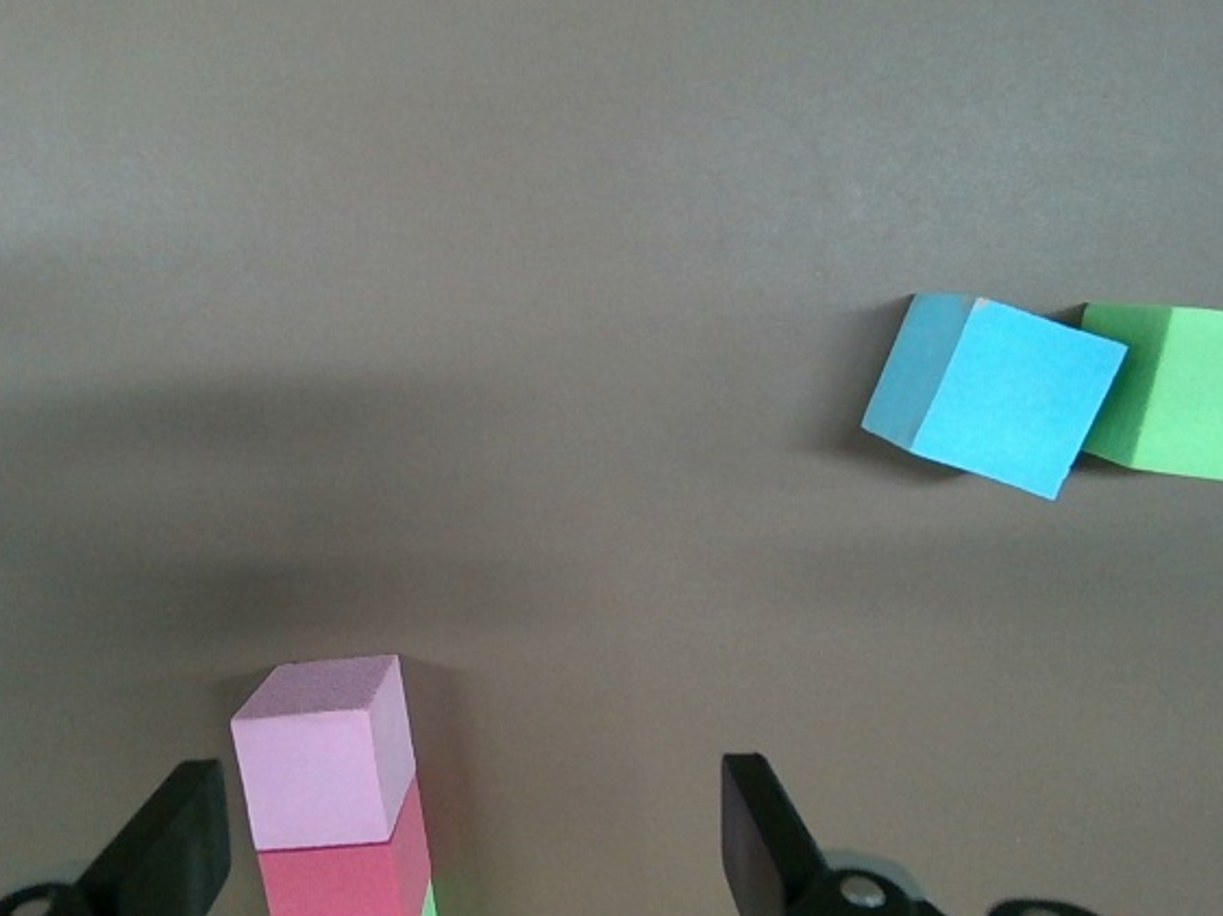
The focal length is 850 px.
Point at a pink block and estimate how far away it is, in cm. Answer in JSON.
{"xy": [320, 736], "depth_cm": 34.6}
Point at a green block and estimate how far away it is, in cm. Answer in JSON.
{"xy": [1158, 425], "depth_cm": 30.3}
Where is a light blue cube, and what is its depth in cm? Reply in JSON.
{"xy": [993, 388], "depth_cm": 30.5}
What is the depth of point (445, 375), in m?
0.377
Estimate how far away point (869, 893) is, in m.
0.103
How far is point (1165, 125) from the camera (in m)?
0.338
